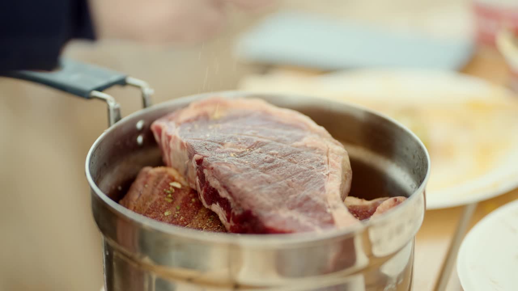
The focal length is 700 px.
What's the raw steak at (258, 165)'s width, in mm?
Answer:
88 mm.
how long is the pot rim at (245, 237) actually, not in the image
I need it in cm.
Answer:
17.4 cm.
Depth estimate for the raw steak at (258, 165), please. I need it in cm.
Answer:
45.9 cm.
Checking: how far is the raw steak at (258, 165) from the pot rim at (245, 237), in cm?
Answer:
10.3 cm.
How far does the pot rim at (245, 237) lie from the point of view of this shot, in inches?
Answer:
14.3 in.
